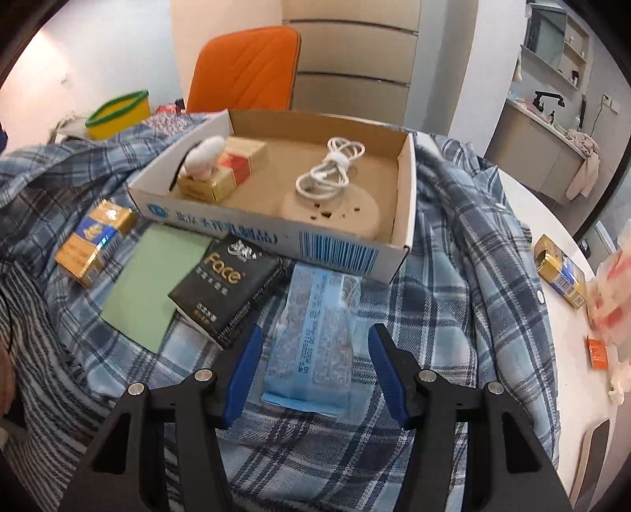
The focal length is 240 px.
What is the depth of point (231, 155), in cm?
21.7
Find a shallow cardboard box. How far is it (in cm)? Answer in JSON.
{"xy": [296, 137], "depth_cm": 27.5}
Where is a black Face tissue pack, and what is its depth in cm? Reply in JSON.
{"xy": [235, 276], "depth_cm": 13.9}
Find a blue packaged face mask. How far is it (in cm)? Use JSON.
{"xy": [310, 365], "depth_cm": 9.7}
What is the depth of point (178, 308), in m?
0.13
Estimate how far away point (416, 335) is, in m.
0.14
